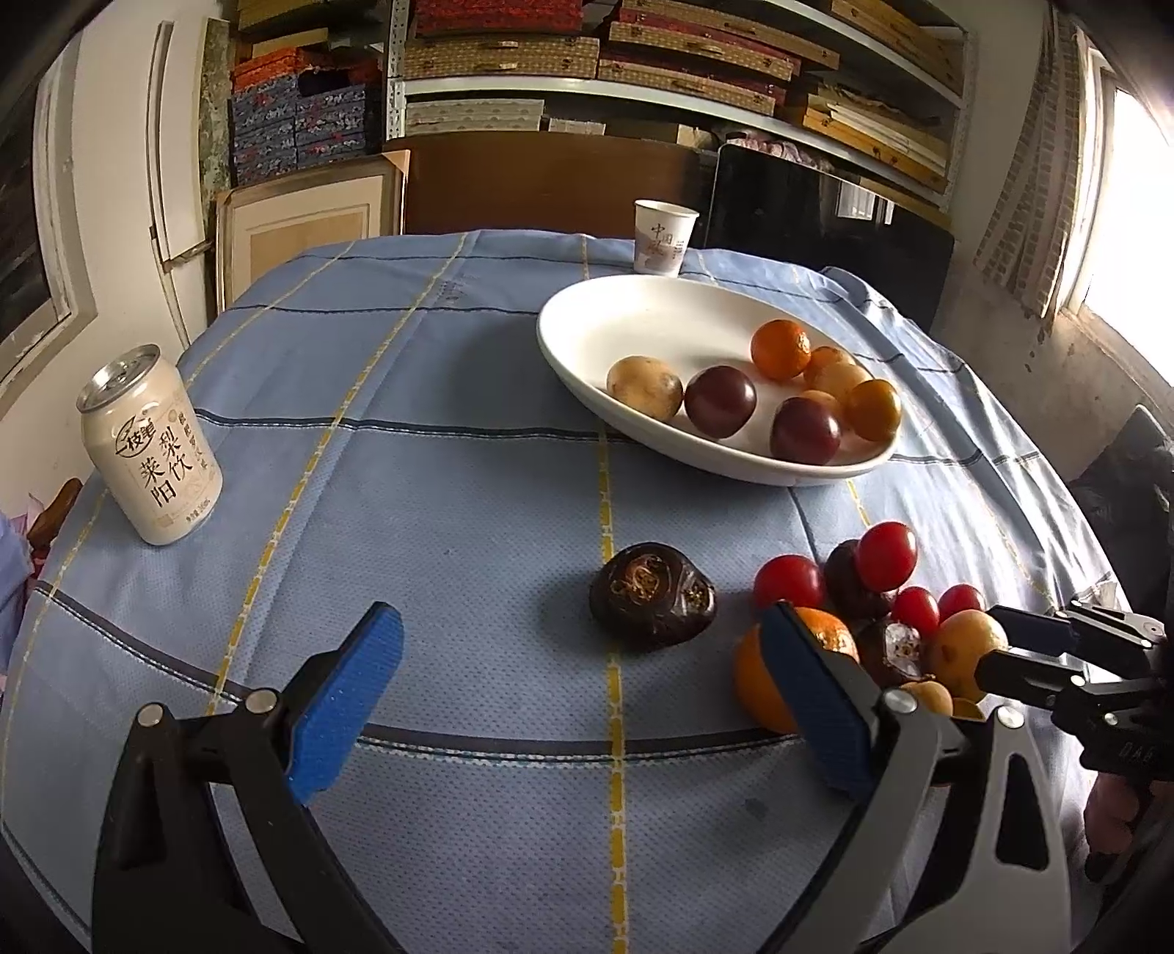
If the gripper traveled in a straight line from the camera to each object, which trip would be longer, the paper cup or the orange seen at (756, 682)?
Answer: The paper cup.
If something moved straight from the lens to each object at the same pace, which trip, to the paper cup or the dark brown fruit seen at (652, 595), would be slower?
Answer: The paper cup.
